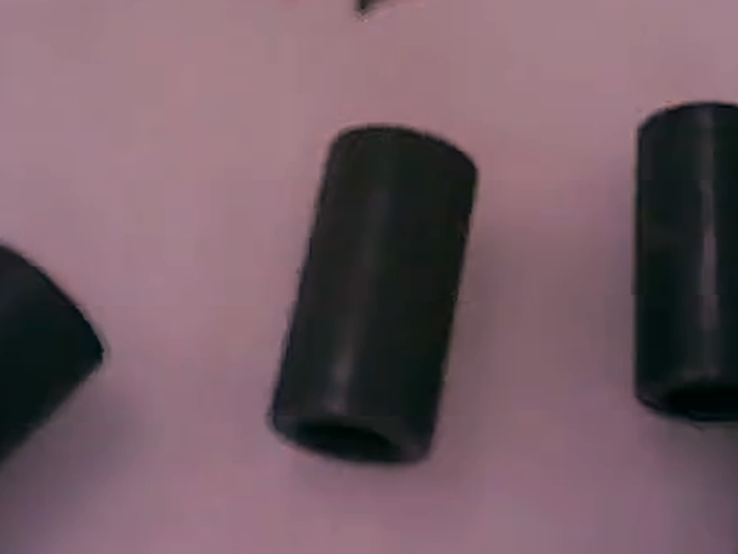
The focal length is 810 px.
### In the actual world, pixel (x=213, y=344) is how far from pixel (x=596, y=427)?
11.7 centimetres

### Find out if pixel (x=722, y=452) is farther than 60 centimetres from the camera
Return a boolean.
False

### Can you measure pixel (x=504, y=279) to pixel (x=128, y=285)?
11.0 centimetres

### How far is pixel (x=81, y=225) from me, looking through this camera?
24.0 centimetres

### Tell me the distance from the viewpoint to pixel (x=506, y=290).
22.8 centimetres

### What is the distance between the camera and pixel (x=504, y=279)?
22.7 centimetres

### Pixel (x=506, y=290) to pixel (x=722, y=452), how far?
8.2 centimetres

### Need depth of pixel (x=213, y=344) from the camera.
24.8 centimetres

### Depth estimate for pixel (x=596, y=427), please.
24.0 centimetres

